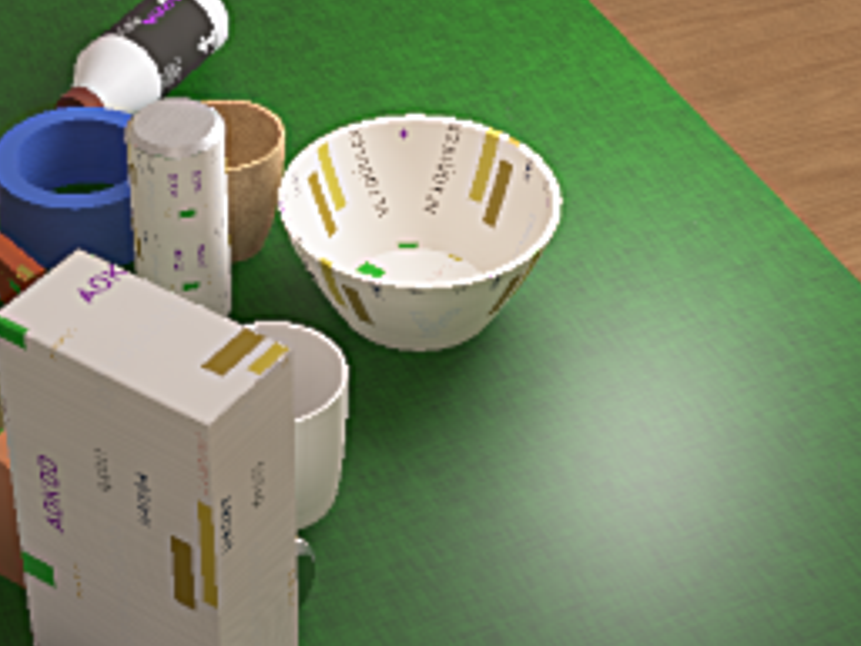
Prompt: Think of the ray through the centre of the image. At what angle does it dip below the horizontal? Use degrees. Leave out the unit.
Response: 41

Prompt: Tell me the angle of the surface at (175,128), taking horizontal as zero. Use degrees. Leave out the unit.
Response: 1

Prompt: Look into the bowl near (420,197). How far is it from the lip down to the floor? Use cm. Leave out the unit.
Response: 7.3

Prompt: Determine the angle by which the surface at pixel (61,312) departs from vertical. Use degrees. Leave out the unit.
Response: 90

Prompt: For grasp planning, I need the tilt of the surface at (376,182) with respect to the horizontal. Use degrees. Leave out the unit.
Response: 65

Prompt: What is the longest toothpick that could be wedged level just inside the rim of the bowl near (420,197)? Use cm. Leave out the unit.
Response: 15.2

